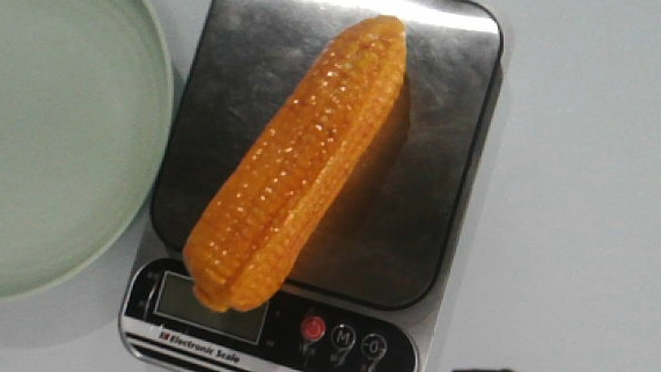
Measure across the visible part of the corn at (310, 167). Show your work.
Physical size ≈ 3.9 cm
Opposite edges: (259, 135), (341, 187)
Size in the image = √((341 − 259)² + (187 − 135)²) = 97 px
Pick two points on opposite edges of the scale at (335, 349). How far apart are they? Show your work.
Physical size ≈ 13.9 cm
Opposite edges: (167, 149), (459, 228)
Size in the image = √((459 − 167)² + (228 − 149)²) = 302 px
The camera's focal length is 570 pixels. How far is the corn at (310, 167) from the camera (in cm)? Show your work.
Depth = focal length × physical size / size in the image = 570 × 3.9 / 97 = 22.9 cm
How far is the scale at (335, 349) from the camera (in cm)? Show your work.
Depth = focal length × physical size / size in the image = 570 × 13.9 / 302 = 26.2 cm
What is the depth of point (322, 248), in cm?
25.4
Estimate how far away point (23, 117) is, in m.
0.319
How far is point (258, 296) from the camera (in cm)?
23.1
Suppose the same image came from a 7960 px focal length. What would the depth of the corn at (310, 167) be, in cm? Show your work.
Depth = focal length × physical size / size in the image = 7960 × 3.9 / 97 = 320.0 cm
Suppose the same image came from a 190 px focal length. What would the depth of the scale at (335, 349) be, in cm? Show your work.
Depth = focal length × physical size / size in the image = 190 × 13.9 / 302 = 8.7 cm
